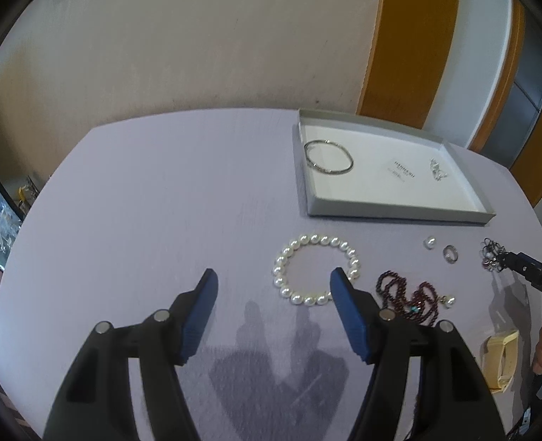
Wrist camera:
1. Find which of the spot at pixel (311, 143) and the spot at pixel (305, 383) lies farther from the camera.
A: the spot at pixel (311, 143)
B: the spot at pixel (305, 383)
A
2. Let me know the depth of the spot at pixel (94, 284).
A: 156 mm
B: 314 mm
A
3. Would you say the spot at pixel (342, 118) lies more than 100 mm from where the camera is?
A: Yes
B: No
A
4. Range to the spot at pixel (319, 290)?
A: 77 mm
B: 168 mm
B
